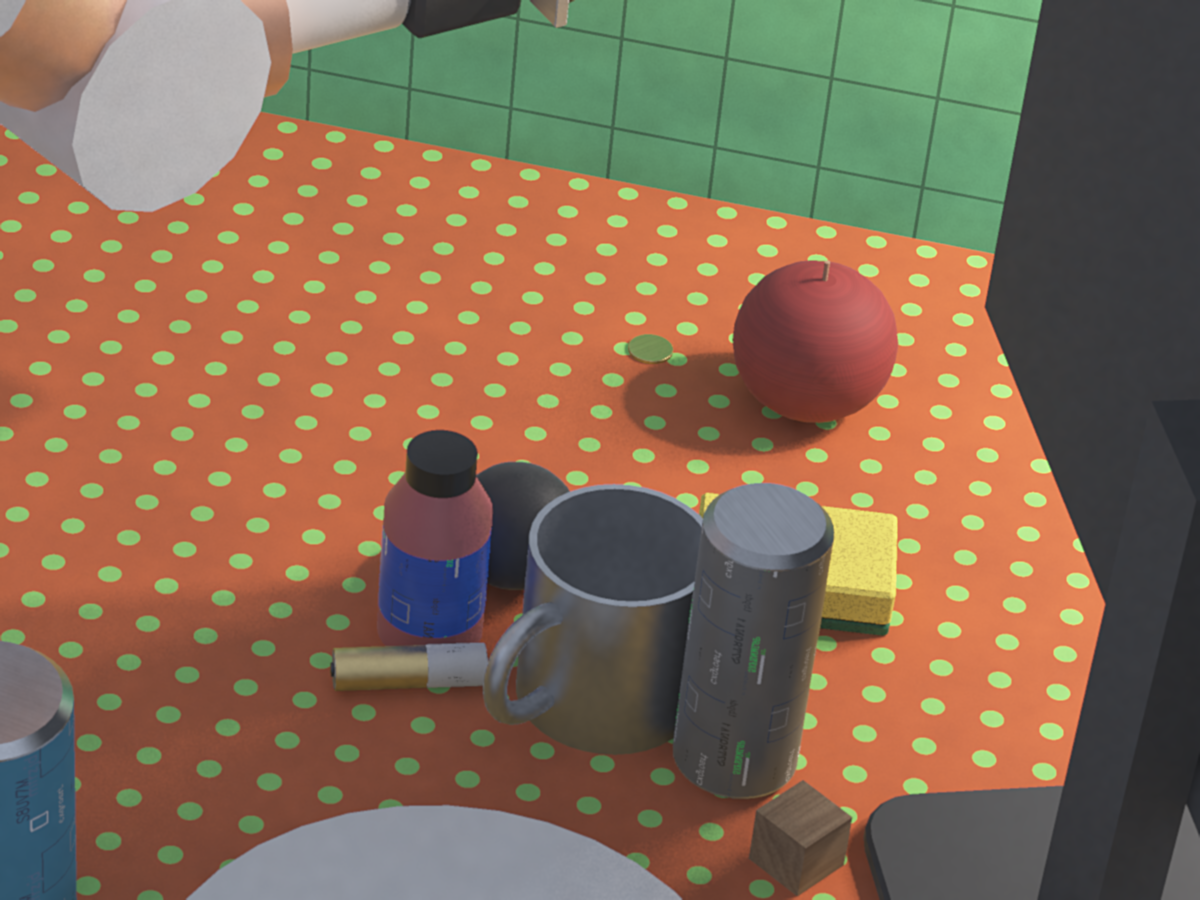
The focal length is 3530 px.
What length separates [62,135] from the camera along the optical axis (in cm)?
135.2

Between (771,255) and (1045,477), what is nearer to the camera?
(1045,477)

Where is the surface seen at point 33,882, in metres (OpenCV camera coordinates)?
(-0.214, 0.164, 1.335)

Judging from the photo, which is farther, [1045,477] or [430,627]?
[1045,477]

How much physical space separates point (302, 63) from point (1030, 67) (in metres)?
0.580

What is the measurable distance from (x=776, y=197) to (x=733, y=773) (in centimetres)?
52.9

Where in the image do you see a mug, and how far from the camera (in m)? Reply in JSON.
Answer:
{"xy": [593, 643], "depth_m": 1.451}

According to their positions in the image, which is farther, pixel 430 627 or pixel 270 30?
pixel 430 627

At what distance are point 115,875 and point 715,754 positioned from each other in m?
0.250

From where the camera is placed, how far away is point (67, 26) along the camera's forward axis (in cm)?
130.6

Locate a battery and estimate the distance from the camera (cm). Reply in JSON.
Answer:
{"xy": [408, 666], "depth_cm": 149.8}

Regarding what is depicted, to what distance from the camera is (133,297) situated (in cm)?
171.0

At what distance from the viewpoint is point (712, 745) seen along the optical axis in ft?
4.769

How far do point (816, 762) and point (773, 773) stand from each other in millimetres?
36

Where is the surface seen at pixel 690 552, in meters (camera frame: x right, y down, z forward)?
(0.038, 0.043, 1.495)

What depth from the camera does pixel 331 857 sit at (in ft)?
4.613

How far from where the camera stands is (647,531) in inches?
59.30

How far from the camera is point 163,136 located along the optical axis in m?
1.382

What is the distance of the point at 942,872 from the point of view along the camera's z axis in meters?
1.436
